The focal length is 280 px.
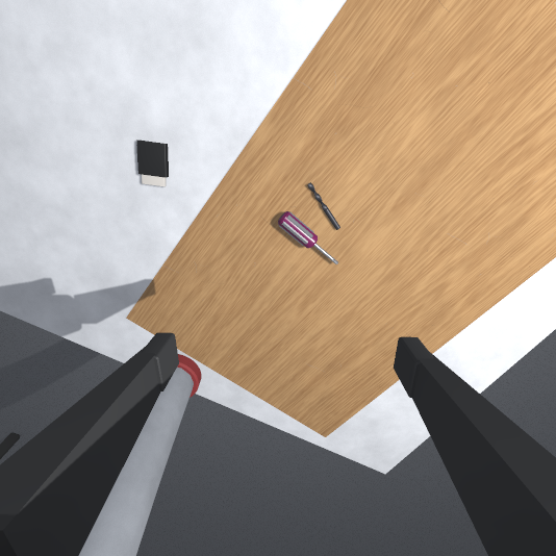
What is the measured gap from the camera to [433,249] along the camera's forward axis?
0.400 metres

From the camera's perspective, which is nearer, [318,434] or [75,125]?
[75,125]

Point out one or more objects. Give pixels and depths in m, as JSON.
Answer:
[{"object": "screwdriver", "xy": [301, 232], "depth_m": 0.367}, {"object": "plug", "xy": [153, 162], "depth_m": 0.346}]

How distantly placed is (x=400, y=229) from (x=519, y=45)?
0.228m

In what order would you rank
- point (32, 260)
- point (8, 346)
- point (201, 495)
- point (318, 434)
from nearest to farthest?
1. point (32, 260)
2. point (318, 434)
3. point (8, 346)
4. point (201, 495)

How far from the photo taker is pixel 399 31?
30.1cm

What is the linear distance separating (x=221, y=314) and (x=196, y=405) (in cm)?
128.0

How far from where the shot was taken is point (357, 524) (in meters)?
1.948

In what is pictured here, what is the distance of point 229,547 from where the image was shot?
6.791 ft

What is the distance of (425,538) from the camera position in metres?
2.020

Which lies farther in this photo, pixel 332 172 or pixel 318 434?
pixel 318 434

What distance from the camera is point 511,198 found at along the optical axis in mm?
372

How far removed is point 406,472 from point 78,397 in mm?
1951

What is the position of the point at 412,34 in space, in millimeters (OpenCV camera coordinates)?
(148, -267, 302)

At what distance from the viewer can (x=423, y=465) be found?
5.579 ft

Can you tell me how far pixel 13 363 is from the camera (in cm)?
139.2

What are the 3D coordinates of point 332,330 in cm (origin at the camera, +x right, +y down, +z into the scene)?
(9.0, 8.5, 45.6)

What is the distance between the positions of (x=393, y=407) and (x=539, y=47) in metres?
0.549
